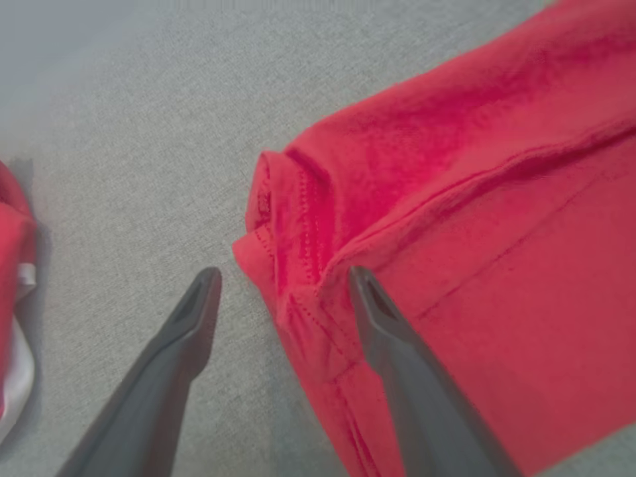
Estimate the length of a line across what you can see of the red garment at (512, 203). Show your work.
Physical span: about 13.6 cm
Opposite edges: (443, 64), (622, 425)
Span in the image = sqrt((622 - 443)^2 + (425 - 64)^2) = 403 px
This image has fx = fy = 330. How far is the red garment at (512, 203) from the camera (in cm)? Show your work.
Depth = focal length * physical span / span in the image = 330 * 13.6 / 403 = 11.1 cm
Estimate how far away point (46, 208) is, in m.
0.205
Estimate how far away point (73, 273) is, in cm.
17.7
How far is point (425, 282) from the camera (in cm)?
11.8
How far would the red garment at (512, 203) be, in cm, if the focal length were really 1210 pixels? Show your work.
Depth = focal length * physical span / span in the image = 1210 * 13.6 / 403 = 40.8 cm
